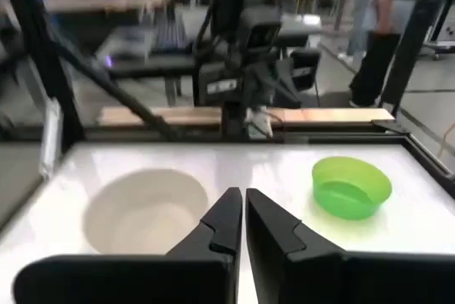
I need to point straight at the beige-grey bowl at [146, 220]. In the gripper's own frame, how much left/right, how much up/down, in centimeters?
left 11.0 cm; down 18.2 cm

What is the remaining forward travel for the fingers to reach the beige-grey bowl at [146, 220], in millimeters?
250 mm

